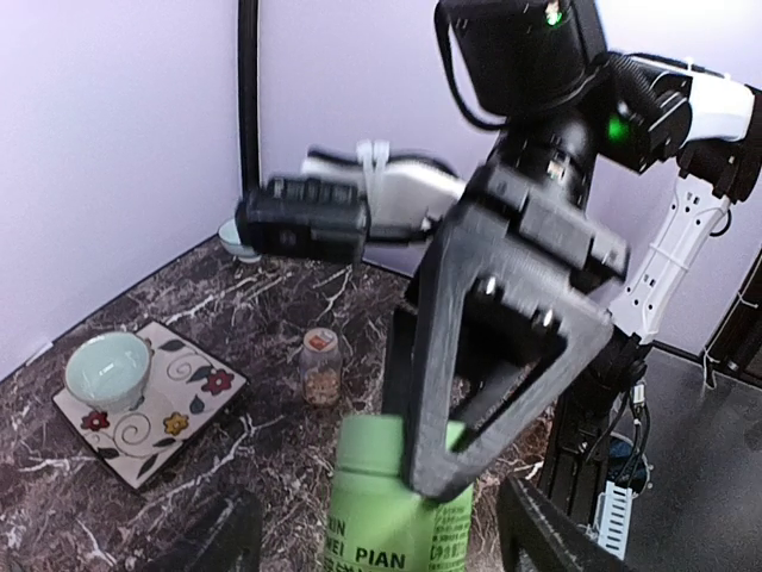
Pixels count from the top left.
1. Sorting the green bottle @ (385, 527) and the green cap @ (372, 440) by pixel row counted from the top, smallest first, which ends up first in the list: the green cap @ (372, 440) or the green bottle @ (385, 527)?
1) the green cap 2) the green bottle
1) the green cap
2. With scissors working down from the picture's top, which of the green bottle @ (385, 527) or the green cap @ (372, 440) do they reach first?
1) the green bottle 2) the green cap
2) the green cap
